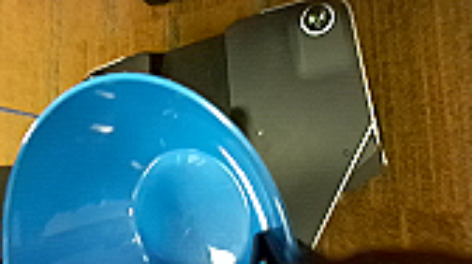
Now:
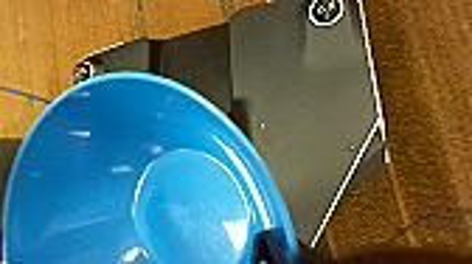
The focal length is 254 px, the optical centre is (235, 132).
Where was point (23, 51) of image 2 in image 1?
[50, 16]
